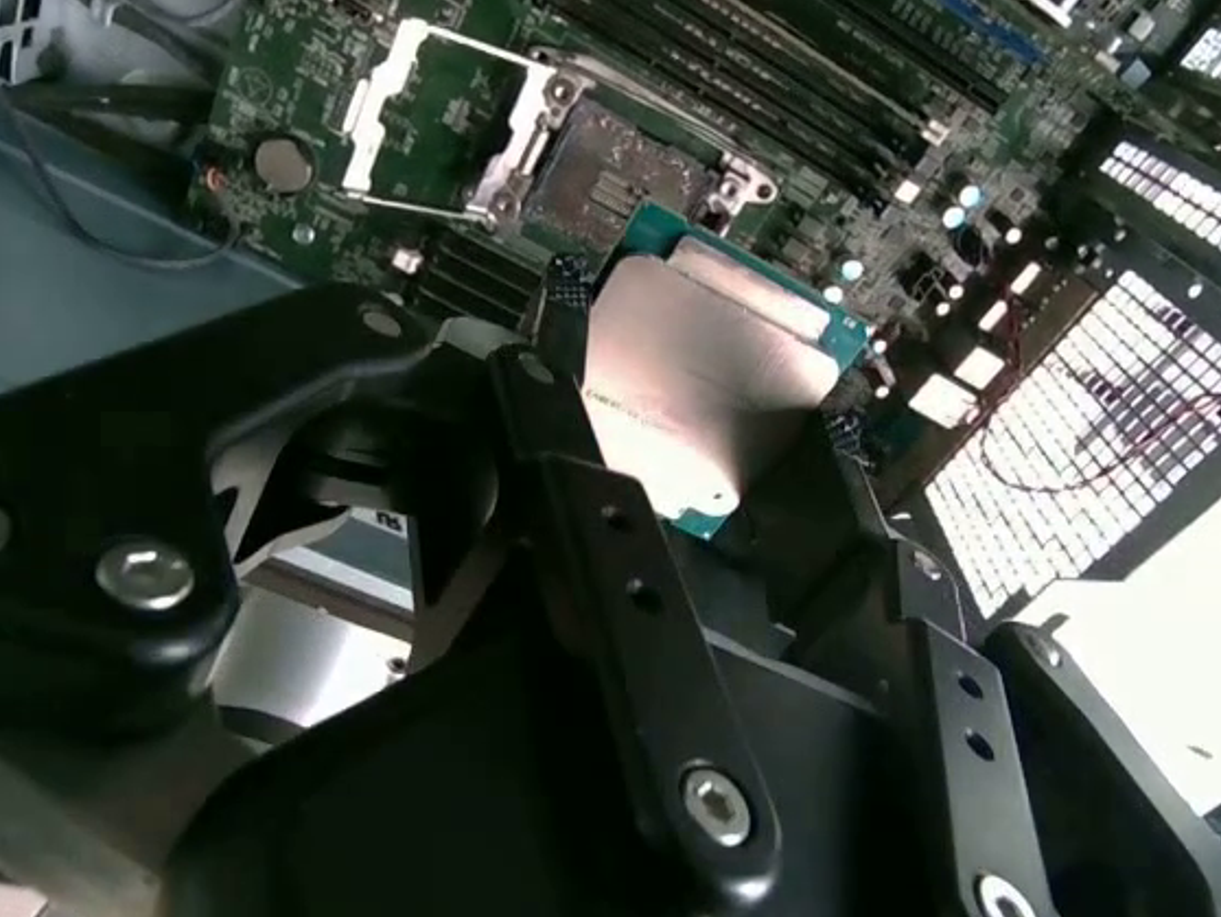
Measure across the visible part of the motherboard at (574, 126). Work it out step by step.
Actual size ~ 33.3 cm
Endpoints: (211, 126), (1202, 126)
Size in the image = 1202 - 211 = 991 px
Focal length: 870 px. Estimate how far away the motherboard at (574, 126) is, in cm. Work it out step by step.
Distance = focal length * actual size / size in the image = 870 * 33.3 / 991 = 29.2 cm
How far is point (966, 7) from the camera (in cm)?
28.7
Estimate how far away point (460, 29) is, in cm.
29.7
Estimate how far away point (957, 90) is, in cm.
30.3
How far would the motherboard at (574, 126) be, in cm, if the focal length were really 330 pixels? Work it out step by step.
Distance = focal length * actual size / size in the image = 330 * 33.3 / 991 = 11.1 cm
